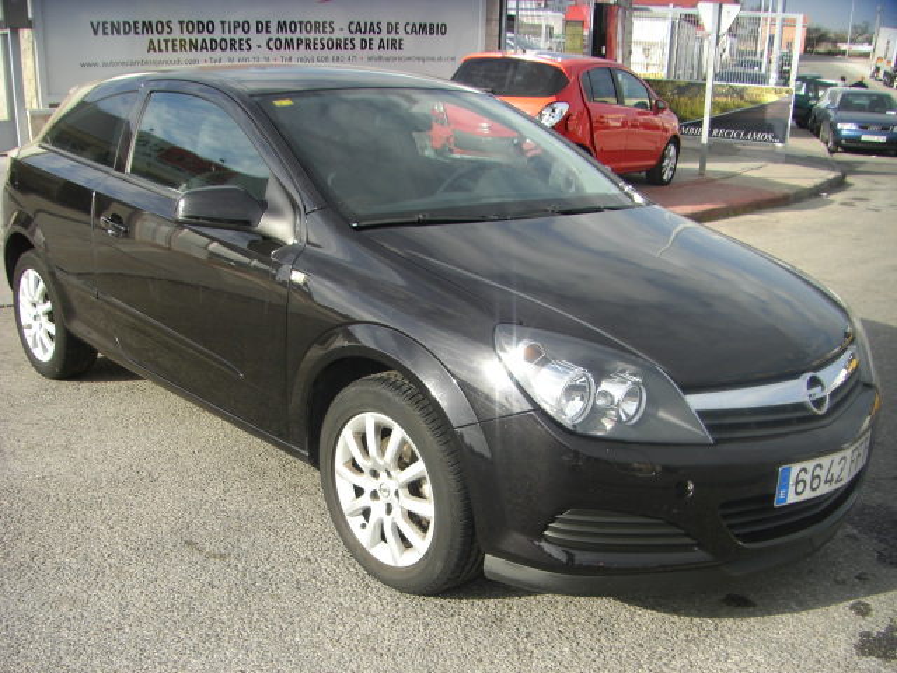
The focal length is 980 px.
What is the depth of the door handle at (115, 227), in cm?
376.6
